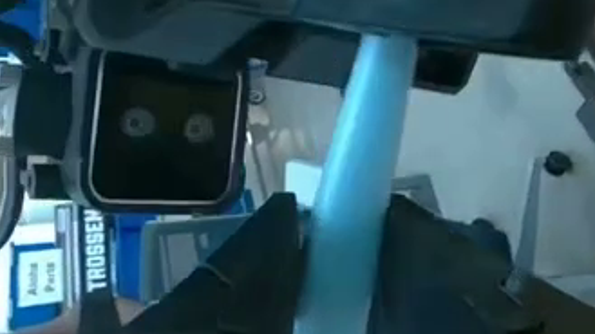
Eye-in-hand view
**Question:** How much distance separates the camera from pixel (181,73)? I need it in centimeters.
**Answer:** Somewhere near 16.5 centimeters.

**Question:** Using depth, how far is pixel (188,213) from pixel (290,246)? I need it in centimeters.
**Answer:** Best guess: 9.6 centimeters.

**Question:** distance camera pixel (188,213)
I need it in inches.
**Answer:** The camera is 6.8 inches from pixel (188,213).

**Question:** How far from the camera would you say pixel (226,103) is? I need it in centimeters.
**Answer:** I'd estimate 17.3 centimeters.

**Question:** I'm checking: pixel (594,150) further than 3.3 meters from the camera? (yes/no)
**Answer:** No.

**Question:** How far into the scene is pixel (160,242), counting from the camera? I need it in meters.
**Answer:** That's 1.439 meters.

